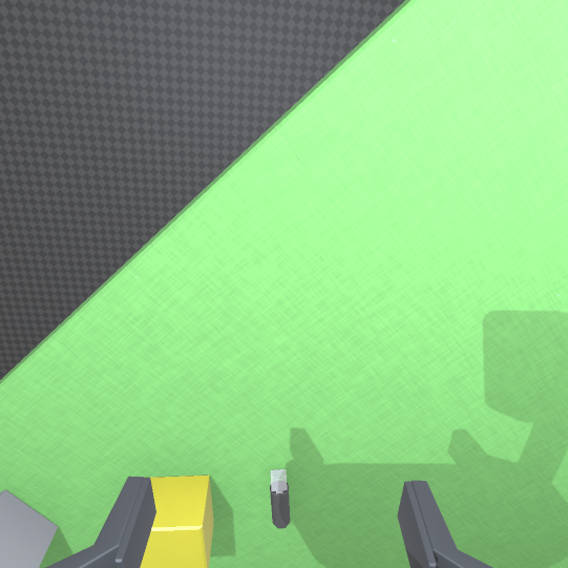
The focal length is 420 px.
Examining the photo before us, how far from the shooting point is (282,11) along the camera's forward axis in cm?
89.6

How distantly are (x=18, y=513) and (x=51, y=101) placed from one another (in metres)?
0.932

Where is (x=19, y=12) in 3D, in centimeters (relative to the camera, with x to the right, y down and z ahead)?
(-55.8, -57.3, 87.6)

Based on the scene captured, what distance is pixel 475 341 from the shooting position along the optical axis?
274mm

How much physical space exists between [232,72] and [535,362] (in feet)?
2.938

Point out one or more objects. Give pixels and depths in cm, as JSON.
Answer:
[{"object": "plug", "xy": [279, 499], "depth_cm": 31.1}, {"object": "block", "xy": [180, 527], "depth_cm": 27.5}]

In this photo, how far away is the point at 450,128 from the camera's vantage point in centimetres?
21.6

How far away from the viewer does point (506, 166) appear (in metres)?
0.226

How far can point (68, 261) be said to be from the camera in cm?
111.6

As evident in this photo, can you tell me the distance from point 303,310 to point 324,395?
0.069m

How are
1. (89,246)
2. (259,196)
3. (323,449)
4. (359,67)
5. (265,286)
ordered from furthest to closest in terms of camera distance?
(89,246) → (323,449) → (265,286) → (259,196) → (359,67)

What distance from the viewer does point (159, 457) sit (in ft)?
0.998

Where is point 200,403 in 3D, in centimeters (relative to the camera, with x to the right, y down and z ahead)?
(-5.7, 8.2, 28.5)

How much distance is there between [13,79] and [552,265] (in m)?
1.116

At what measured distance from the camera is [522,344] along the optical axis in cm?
27.7

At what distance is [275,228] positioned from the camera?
0.235m

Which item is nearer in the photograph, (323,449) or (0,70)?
(323,449)
